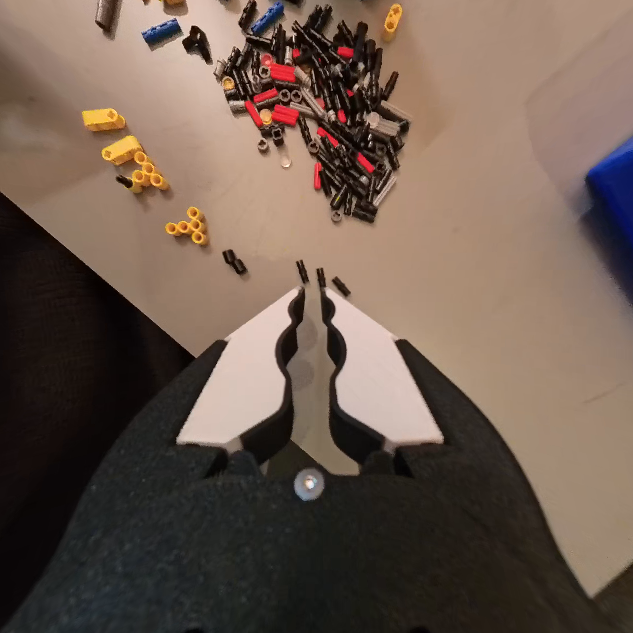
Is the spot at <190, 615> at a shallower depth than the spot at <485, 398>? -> yes
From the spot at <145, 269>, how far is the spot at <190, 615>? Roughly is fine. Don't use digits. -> twenty centimetres
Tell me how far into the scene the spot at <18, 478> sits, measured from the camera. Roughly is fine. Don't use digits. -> sixteen centimetres
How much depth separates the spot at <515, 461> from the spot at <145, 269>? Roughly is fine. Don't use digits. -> thirteen centimetres
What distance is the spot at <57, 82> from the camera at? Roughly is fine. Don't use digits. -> seventeen centimetres
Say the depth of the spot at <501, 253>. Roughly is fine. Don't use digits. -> nineteen centimetres
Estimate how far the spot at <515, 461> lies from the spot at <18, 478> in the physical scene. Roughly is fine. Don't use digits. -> twenty-five centimetres
